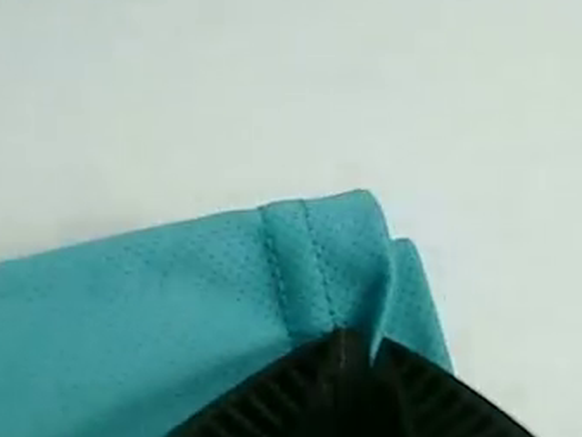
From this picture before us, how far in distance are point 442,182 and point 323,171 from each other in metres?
0.04

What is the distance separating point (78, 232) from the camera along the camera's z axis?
19.7cm

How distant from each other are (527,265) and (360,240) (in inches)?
2.70

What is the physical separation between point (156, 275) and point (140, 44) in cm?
9.0

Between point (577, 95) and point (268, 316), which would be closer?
point (268, 316)

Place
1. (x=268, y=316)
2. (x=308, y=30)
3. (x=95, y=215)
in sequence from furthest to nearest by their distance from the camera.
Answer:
(x=308, y=30), (x=95, y=215), (x=268, y=316)

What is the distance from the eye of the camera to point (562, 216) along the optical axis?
22.5 centimetres

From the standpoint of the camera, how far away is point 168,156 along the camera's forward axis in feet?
0.69

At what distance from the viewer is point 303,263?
0.544 ft

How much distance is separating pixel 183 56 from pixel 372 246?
0.300 feet

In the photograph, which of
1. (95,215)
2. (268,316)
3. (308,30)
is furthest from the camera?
(308,30)

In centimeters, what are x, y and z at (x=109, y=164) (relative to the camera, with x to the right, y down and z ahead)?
(-4.5, -1.3, 20.8)

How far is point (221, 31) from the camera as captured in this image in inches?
9.28

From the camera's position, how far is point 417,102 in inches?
9.30

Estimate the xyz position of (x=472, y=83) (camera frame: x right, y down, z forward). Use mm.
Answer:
(57, -43, 244)

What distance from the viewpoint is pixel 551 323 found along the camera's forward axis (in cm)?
20.6

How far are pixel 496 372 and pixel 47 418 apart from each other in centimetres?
10.8

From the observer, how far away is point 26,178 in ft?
0.66

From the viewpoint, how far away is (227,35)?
23.6cm

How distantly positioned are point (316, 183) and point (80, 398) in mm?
90

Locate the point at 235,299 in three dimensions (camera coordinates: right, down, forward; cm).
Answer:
(-1.1, 1.7, 16.3)

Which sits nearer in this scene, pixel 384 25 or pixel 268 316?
pixel 268 316

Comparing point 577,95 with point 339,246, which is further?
point 577,95
